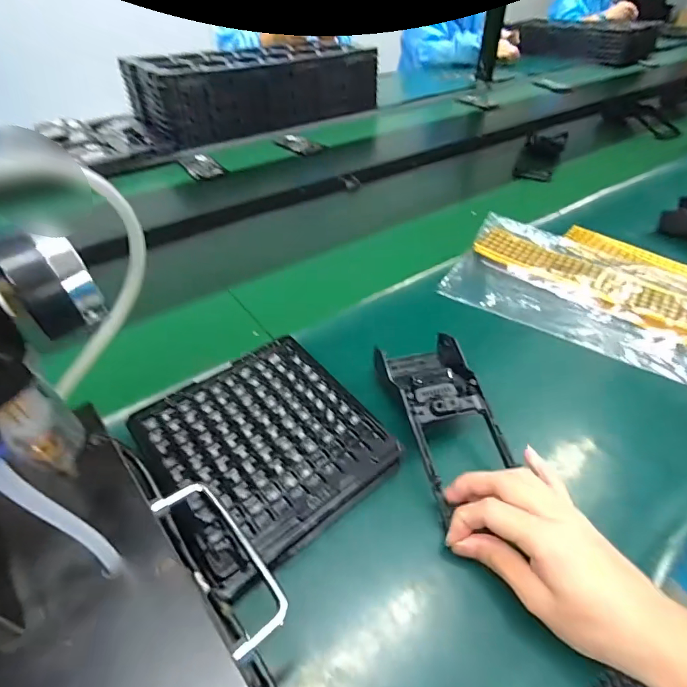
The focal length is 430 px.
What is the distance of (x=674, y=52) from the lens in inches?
68.62

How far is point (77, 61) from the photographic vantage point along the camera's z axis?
1573 mm

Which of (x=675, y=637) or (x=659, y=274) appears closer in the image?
(x=675, y=637)

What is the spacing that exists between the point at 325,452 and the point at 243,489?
2.59 inches

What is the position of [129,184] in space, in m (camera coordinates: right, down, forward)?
(-0.451, -0.335, 0.898)

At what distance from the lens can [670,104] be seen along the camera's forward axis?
3.941 ft

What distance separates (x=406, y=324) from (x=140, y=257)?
0.366m

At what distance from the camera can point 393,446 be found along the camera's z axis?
1.101 ft

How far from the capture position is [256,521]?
0.289 metres

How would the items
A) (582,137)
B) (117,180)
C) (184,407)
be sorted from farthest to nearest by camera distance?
(582,137) > (117,180) > (184,407)

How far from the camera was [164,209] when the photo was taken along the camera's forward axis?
988 mm

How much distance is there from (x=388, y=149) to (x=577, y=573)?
1.228m

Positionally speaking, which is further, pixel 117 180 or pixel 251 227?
pixel 117 180

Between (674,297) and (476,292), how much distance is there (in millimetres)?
223

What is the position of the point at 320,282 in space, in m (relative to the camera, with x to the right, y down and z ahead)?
(-0.044, -0.114, 0.791)

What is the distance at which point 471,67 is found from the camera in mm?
1500

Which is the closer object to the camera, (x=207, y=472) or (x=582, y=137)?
(x=207, y=472)

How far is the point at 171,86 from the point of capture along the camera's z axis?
2.849 ft

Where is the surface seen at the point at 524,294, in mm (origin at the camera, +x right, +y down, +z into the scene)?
(220, -60, 517)

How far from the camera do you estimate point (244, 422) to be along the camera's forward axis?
34.9cm

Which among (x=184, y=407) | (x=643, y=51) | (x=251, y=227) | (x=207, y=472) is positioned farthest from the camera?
(x=643, y=51)

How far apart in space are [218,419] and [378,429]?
0.131m

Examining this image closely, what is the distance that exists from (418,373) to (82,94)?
1887 millimetres
